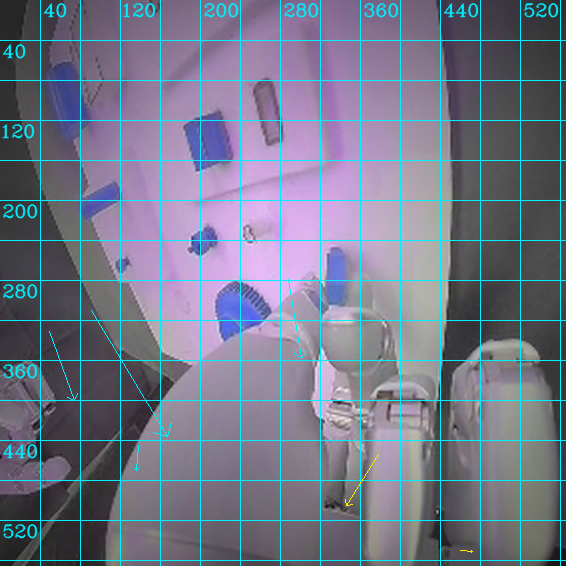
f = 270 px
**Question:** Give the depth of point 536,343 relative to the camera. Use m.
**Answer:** 0.094 meters

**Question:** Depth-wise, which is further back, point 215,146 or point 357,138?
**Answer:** Point 215,146

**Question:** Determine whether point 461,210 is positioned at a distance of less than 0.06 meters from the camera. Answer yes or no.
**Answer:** No

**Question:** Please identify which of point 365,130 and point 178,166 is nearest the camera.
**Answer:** Point 365,130

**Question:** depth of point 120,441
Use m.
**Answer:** 0.978 meters

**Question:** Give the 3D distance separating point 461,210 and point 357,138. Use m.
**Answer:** 0.050 meters

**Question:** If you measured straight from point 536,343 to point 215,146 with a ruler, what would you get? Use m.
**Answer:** 0.178 meters

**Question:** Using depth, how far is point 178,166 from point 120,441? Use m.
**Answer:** 1.187 meters

